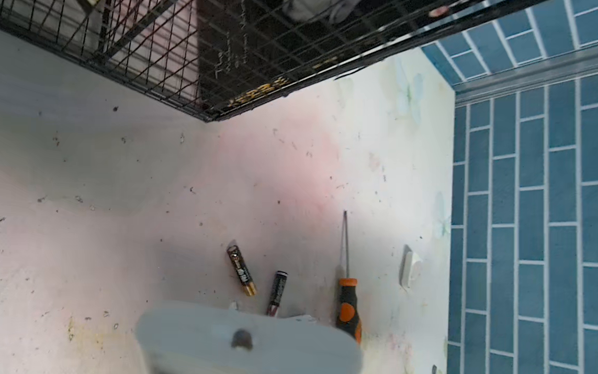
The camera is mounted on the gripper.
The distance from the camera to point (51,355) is 6.9 inches.
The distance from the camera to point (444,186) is 28.1 inches.
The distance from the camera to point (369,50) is 7.8 inches.
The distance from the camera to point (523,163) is 29.6 inches.
